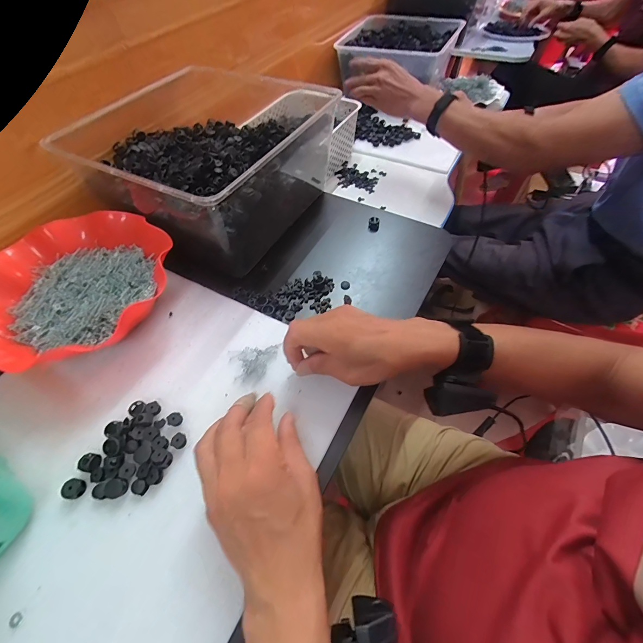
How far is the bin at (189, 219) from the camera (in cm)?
47.5
